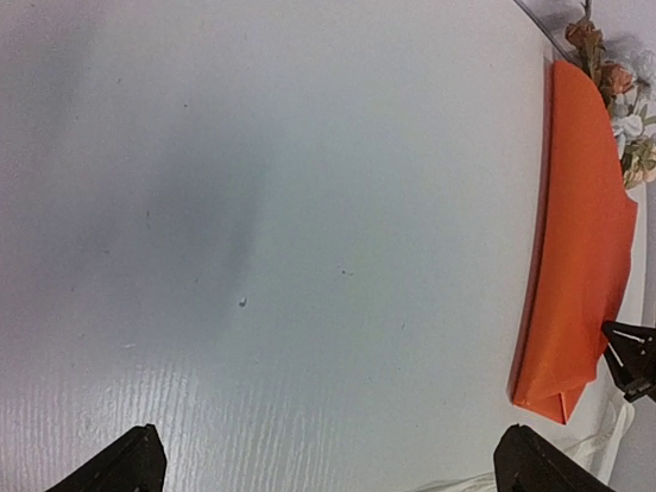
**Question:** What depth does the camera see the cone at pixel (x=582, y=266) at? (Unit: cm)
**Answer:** 33.5 cm.

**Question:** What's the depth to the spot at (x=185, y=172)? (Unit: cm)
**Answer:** 18.1 cm.

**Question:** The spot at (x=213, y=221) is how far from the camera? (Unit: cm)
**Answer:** 18.8 cm.

